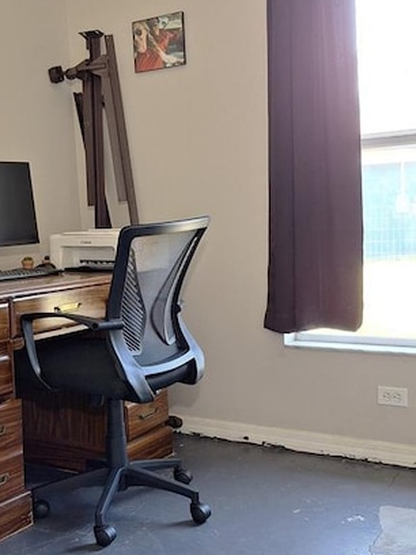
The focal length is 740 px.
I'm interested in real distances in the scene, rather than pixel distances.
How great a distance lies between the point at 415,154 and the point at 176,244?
113 centimetres

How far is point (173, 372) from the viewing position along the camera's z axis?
2.60m

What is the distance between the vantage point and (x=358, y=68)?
120 inches

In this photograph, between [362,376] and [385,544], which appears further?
[362,376]

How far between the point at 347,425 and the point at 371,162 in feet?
3.63

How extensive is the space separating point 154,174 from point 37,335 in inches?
50.0

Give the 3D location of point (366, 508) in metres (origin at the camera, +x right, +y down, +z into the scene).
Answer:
(0.56, 0.82, 2.62)

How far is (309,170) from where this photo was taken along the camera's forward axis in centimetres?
313

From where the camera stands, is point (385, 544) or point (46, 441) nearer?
point (385, 544)

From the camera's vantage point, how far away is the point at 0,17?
3.40m

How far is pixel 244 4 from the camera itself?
330 centimetres

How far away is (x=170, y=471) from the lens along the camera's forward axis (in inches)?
119

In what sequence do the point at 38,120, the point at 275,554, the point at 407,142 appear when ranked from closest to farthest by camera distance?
1. the point at 275,554
2. the point at 407,142
3. the point at 38,120

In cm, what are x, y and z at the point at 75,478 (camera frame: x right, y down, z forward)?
(-49, 75, 270)

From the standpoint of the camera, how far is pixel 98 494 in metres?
2.81

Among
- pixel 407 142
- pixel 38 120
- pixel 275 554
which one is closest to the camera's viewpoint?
pixel 275 554

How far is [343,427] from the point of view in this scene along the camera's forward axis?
3.20m

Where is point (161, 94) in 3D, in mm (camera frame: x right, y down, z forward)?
(-226, -856, 3545)

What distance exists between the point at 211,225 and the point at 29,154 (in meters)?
0.94

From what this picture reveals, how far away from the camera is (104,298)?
116 inches

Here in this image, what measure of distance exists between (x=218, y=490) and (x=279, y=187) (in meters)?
1.29

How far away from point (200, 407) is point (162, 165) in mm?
1176
